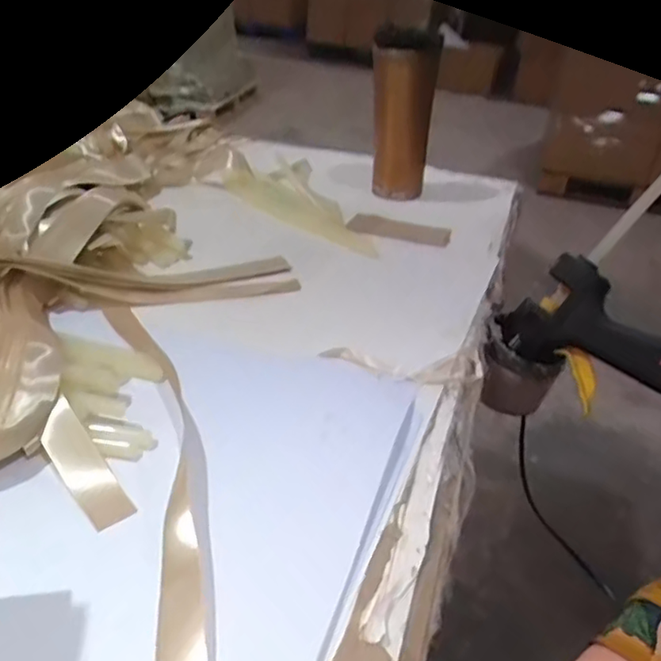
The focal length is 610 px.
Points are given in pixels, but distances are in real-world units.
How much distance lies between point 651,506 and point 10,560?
1434 millimetres

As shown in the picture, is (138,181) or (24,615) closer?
(24,615)

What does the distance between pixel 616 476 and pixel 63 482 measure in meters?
1.289

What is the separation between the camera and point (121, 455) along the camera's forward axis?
15.27 inches

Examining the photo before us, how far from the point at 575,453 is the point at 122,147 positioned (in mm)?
1117

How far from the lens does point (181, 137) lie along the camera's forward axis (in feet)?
3.077

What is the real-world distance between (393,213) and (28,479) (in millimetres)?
575

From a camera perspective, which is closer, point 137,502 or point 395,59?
point 137,502

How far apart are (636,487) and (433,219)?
957 millimetres

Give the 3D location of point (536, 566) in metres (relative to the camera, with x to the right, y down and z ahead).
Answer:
(0.373, 0.428, 1.098)

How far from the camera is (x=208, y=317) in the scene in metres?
0.543

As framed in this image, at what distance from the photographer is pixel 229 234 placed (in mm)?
727

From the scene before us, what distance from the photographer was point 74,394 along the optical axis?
1.331 feet

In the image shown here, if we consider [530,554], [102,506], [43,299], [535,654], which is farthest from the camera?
[530,554]

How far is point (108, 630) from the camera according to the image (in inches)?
11.46

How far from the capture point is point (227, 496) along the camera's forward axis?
367mm

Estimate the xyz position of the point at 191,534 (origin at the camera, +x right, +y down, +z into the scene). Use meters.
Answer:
(-0.073, 0.108, 0.319)

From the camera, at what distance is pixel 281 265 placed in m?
0.627

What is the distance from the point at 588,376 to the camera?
531 millimetres

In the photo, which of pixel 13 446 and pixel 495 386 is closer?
pixel 13 446

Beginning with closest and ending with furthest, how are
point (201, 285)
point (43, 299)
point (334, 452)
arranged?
point (334, 452) → point (43, 299) → point (201, 285)

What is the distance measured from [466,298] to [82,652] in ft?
1.346

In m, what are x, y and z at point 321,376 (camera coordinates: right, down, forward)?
(-0.007, 0.035, 0.455)
